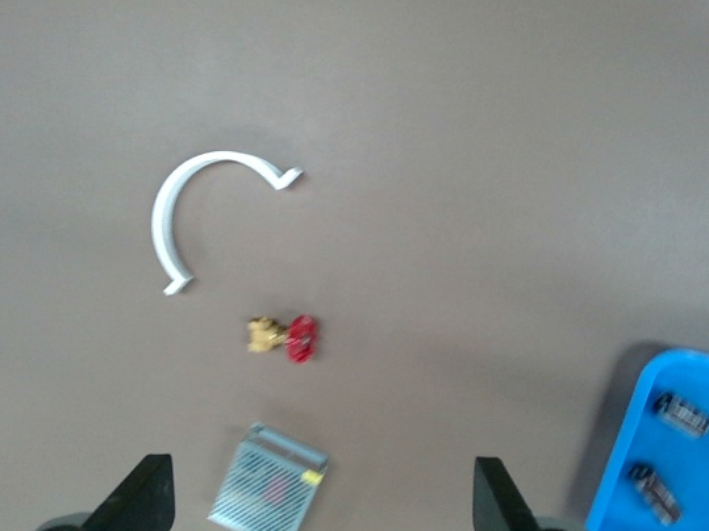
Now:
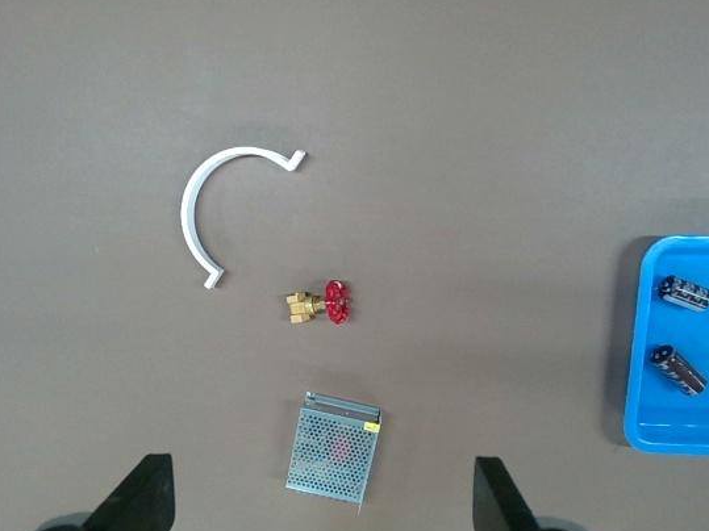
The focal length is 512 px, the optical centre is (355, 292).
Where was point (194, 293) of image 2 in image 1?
[153, 296]
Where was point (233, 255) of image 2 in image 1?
[203, 264]
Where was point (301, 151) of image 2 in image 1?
[297, 169]
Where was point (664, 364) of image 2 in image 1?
[642, 482]
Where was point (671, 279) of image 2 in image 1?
[671, 395]
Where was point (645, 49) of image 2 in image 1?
[701, 136]
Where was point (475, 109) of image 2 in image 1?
[496, 163]
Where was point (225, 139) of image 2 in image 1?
[218, 139]
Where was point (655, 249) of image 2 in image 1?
[661, 360]
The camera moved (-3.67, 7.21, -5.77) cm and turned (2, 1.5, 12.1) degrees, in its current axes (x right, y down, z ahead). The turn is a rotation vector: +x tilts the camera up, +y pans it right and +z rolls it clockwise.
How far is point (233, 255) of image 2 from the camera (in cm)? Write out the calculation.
In image 1: (203, 264)
Lens distortion: small
Without the rotation = (203, 264) rotated by (-2, -1.5, -12.1) degrees = (188, 316)
Shift in y = 316 - 255 = 61 px
Pixels from centre = 316 - 292 = 24 px
Depth = (focal length × move down - pixels from centre × move ahead) / shift = (512 × 7.21 - 24 × (-5.77)) / 61 = (3691.52 - (-138.48)) / 61 = 3830 / 61 = 62.8 cm
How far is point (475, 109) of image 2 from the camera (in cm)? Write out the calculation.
In image 1: (496, 163)
Lens distortion: small
Without the rotation = (496, 163) rotated by (-2, -1.5, -12.1) degrees = (453, 158)
Shift in y = 158 - 109 = 49 px
Pixels from centre = 158 - 292 = -134 px
Depth = (focal length × move down - pixels from centre × move ahead) / shift = (512 × 7.21 - (-134) × (-5.77)) / 49 = (3691.52 - 773.18) / 49 = 2918.34 / 49 = 59.6 cm
